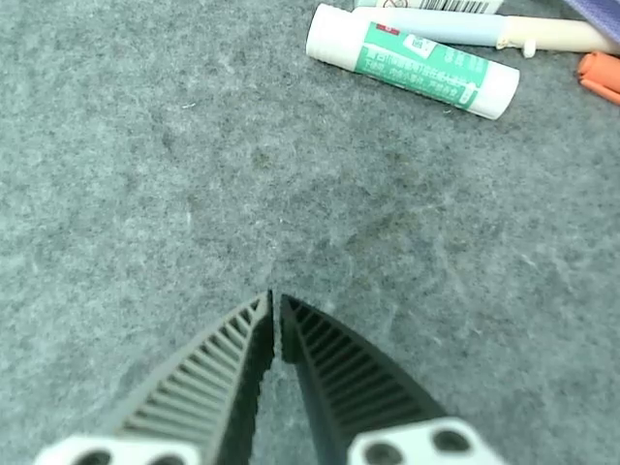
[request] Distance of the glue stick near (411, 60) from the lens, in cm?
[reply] The depth of the glue stick near (411, 60) is 16.4 centimetres.
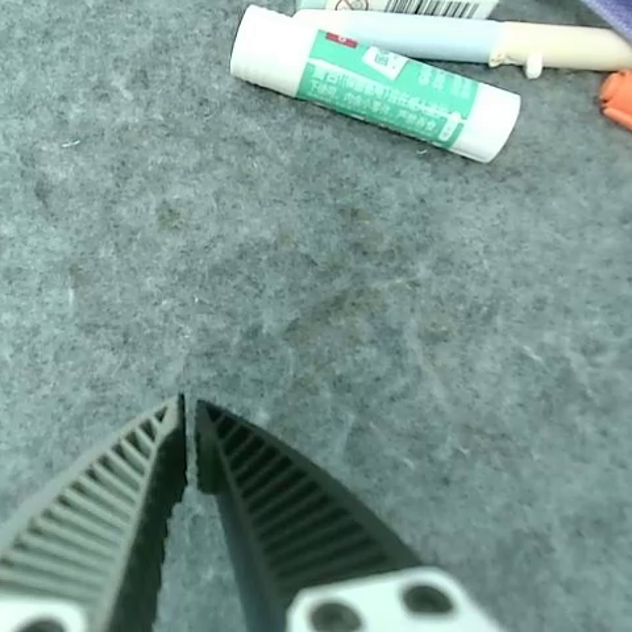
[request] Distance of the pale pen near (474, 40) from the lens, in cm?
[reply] The depth of the pale pen near (474, 40) is 17.7 centimetres.
